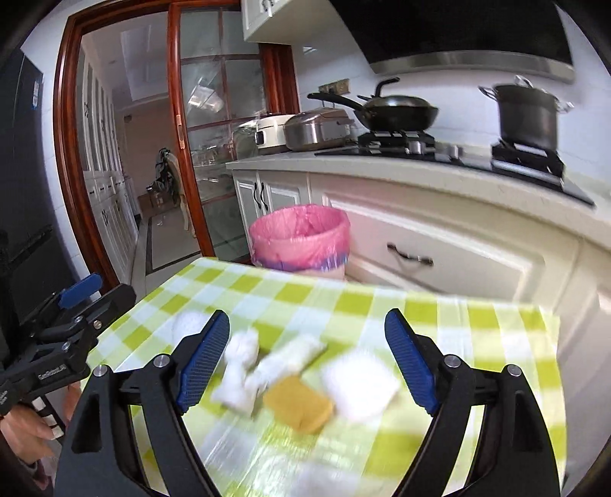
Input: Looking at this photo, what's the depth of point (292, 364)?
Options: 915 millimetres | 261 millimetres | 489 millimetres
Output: 261 millimetres
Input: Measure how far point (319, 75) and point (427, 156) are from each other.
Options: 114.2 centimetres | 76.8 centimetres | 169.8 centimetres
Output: 114.2 centimetres
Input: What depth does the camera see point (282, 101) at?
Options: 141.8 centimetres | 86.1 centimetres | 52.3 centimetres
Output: 141.8 centimetres
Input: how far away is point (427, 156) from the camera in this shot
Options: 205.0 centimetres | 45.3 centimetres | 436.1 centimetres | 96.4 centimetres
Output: 45.3 centimetres
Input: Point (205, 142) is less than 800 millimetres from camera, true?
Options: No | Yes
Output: No
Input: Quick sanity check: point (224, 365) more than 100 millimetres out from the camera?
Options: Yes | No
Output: Yes
